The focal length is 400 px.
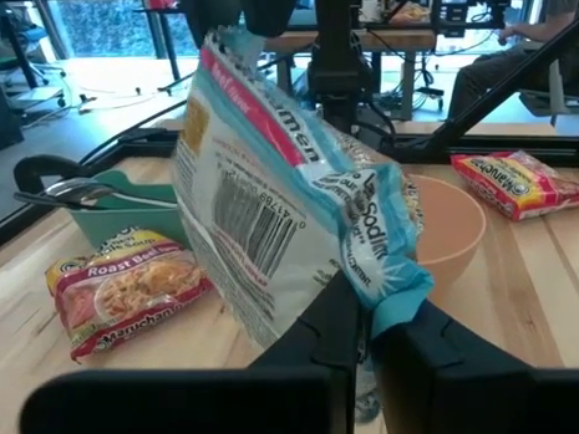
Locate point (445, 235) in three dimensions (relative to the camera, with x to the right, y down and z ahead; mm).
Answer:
(147, 18, 368)

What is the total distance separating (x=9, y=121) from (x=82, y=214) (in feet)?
12.703

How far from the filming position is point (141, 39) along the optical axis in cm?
485.4

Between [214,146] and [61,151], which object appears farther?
[61,151]

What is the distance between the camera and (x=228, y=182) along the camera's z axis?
0.123m

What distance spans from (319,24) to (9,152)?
374.9 centimetres

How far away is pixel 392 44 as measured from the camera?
5.721 feet

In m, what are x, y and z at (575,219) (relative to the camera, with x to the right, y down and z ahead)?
(0.330, 0.003, 0.431)

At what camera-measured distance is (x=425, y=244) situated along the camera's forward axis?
0.388m

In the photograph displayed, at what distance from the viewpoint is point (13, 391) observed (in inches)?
12.66

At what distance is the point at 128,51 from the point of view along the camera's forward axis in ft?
16.189

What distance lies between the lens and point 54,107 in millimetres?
4240

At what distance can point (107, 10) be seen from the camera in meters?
4.713

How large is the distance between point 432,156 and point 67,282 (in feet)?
1.572

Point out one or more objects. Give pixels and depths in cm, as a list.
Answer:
- teal holder (96, 214): 42.7 cm
- light-blue ramen packet (283, 189): 10.6 cm
- roast-beef packet (128, 282): 34.4 cm

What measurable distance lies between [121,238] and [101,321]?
0.089 m

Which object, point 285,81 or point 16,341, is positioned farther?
point 285,81

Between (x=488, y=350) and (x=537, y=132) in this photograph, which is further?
(x=537, y=132)
